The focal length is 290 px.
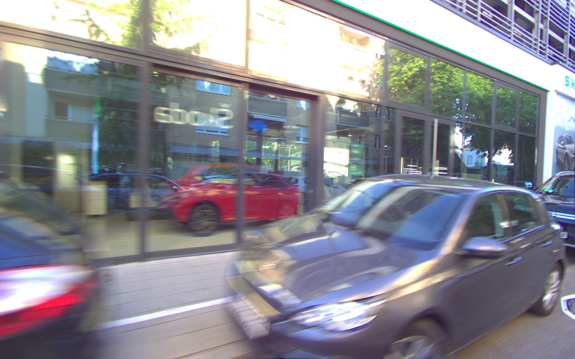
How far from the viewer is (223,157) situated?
67.9ft

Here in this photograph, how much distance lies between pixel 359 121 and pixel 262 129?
891cm

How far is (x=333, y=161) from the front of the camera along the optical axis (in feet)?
83.6

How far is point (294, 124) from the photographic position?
23.9 meters

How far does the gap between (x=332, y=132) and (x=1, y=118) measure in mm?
23119

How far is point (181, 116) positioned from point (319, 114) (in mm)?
15307

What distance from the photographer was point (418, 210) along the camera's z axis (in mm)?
3538

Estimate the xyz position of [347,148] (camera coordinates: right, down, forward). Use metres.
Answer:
(5.05, -2.79, 25.80)

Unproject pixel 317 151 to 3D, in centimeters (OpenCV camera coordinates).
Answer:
(58, -61, 609)

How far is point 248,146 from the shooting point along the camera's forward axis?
70.3ft

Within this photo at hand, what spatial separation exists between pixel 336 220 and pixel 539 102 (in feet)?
43.6

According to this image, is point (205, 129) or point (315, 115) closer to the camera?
point (315, 115)

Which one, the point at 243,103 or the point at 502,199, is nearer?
the point at 502,199

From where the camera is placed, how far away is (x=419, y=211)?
3514mm

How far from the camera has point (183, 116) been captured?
63.1ft

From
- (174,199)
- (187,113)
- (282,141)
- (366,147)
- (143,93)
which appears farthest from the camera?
(366,147)

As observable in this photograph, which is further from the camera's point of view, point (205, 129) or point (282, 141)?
point (282, 141)

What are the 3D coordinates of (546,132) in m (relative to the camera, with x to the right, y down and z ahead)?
(10.22, -1.85, 11.71)

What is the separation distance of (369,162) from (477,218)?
24810 millimetres

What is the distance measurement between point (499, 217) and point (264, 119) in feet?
71.8

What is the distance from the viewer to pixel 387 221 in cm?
376

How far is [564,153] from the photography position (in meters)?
12.8

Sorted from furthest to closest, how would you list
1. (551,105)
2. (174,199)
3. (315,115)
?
(551,105)
(174,199)
(315,115)
